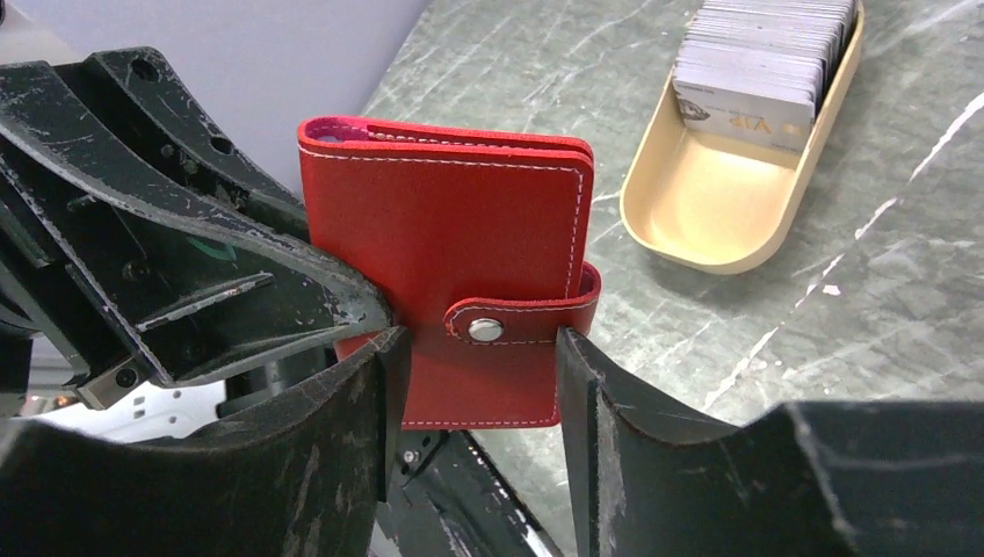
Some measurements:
end effector lateral offset to the tan tray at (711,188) = 153 mm right
gripper advance to level with the red card holder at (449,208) = 12 mm
approach-axis distance from the jaw tips to the tan tray = 193 mm
the red card holder left/right from fingers = 7 mm left
